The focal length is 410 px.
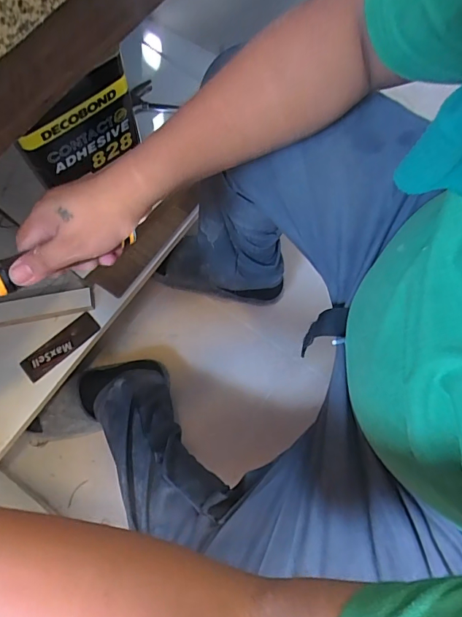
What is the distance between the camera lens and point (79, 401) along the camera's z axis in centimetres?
68.1

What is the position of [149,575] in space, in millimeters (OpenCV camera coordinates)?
(-48, 158, 247)

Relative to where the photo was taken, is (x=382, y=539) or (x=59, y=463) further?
(x=59, y=463)

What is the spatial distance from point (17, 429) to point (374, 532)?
506 mm

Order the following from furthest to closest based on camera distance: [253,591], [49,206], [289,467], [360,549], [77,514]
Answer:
[77,514], [289,467], [360,549], [49,206], [253,591]

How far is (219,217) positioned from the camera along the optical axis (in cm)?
61.5

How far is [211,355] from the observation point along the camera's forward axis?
82.0 cm

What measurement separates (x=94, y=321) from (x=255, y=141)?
445mm

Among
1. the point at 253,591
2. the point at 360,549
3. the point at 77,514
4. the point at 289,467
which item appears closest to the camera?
the point at 253,591

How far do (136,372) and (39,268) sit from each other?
392 millimetres

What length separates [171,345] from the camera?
81.8cm

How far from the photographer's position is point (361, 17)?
317 millimetres

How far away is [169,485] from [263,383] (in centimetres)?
32.2

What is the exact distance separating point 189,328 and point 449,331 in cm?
58.8

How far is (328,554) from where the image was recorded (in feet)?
1.341

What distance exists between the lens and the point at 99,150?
0.579 m

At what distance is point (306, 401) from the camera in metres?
0.791

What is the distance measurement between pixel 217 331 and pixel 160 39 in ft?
2.016

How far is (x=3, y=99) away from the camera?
0.277 metres

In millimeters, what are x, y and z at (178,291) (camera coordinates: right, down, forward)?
(-107, -35, 831)

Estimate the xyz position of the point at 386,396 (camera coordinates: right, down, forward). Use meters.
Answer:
(0.127, 0.071, 0.345)

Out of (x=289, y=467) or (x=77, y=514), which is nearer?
(x=289, y=467)
